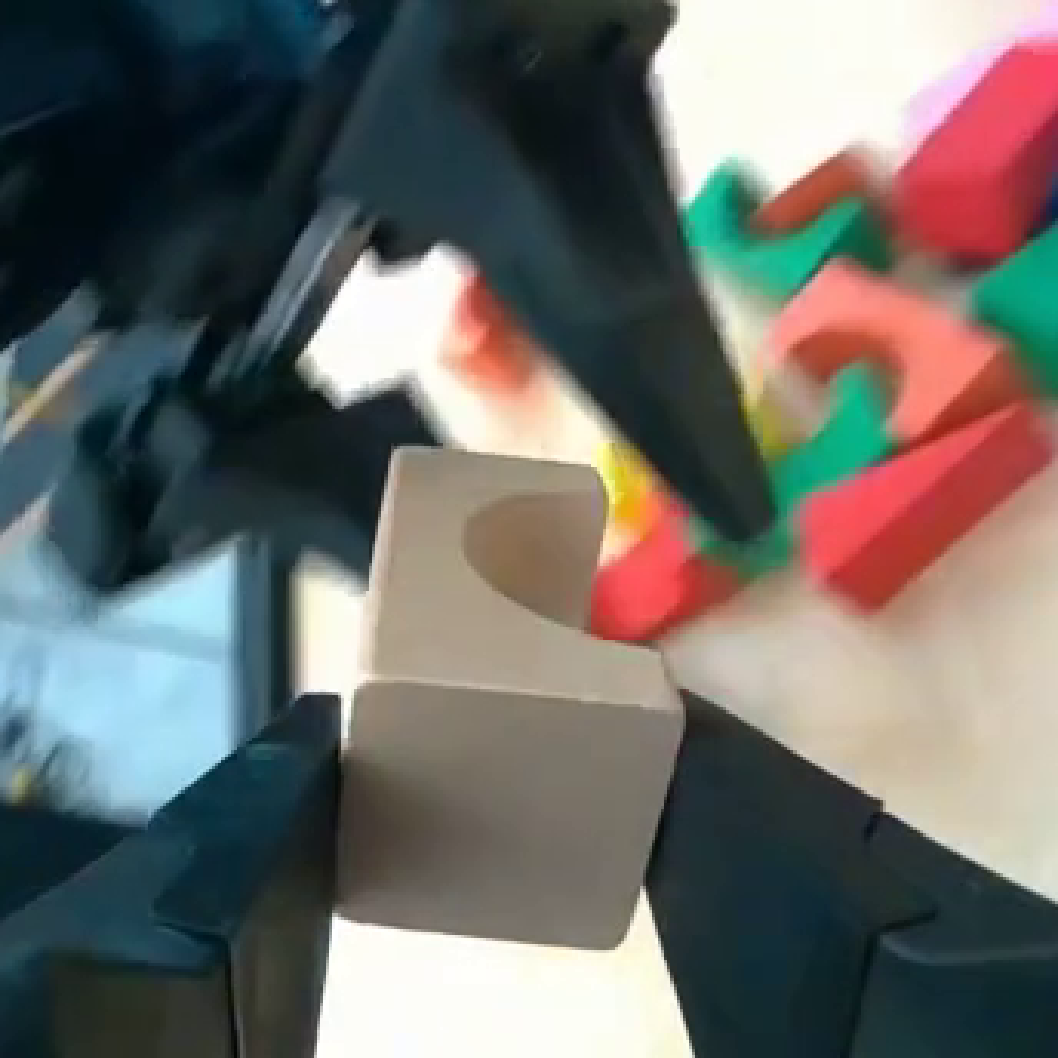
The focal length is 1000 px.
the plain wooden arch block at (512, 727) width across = 28 millimetres
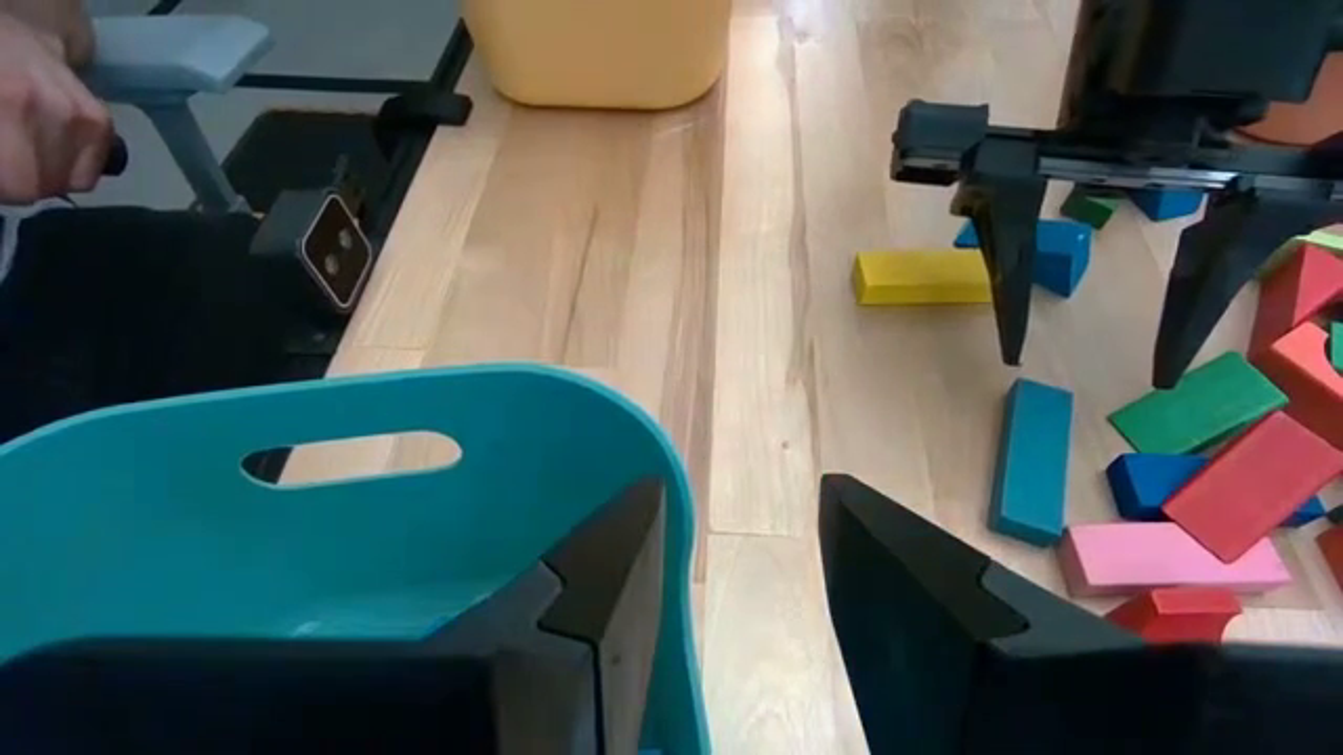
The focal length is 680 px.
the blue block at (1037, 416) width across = 27 millimetres
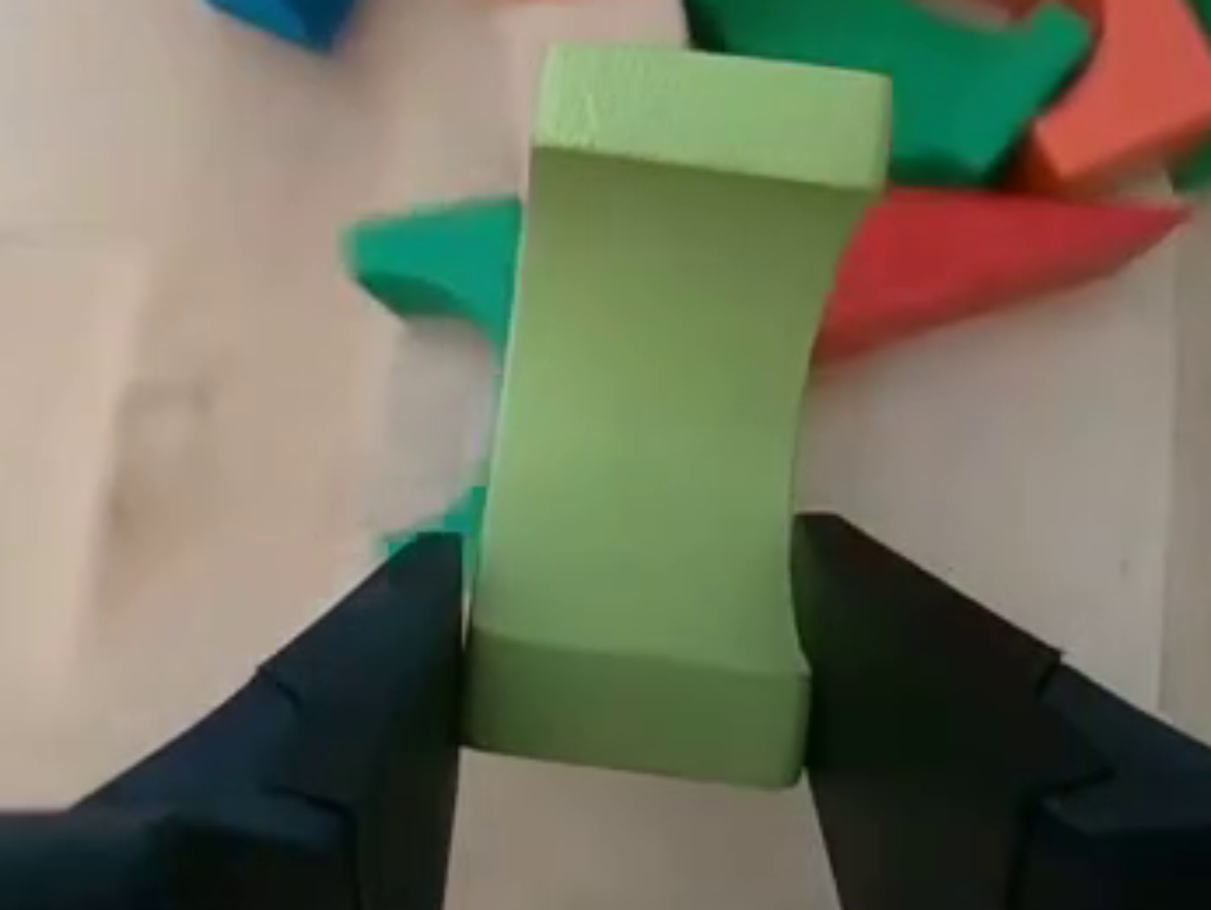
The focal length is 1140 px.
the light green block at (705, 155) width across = 27 millimetres
